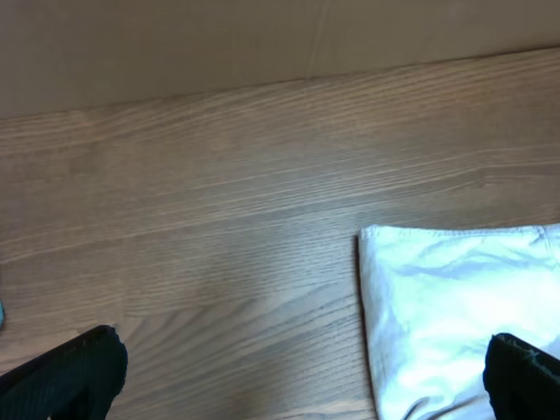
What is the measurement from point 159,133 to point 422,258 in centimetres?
34.4

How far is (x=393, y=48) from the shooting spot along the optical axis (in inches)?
17.42

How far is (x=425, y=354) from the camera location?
406mm

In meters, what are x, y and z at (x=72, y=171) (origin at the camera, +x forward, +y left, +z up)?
(0.460, 0.239, 0.045)

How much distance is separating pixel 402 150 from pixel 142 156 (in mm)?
314

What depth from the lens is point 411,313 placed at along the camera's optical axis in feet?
1.368

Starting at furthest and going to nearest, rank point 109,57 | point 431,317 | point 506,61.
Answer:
point 506,61 → point 431,317 → point 109,57

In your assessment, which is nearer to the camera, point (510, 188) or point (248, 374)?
point (248, 374)

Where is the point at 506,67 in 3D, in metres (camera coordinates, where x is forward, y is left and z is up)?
(0.499, -0.306, 0.194)

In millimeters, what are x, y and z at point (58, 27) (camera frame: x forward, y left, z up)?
(330, 183, 151)

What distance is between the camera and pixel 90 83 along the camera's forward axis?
16.61 inches

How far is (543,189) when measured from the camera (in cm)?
45.8

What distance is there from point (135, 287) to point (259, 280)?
0.438ft

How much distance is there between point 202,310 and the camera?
1.384 ft

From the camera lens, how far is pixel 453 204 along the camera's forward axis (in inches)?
17.81

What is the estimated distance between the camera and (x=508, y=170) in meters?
0.463

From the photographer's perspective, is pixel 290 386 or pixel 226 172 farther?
pixel 226 172

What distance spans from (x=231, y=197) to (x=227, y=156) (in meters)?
0.052

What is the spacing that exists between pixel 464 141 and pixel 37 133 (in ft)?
1.703

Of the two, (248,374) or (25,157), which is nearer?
(248,374)

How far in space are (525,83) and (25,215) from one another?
0.639 meters

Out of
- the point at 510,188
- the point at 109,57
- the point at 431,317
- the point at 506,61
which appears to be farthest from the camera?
the point at 506,61

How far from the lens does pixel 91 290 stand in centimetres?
42.7
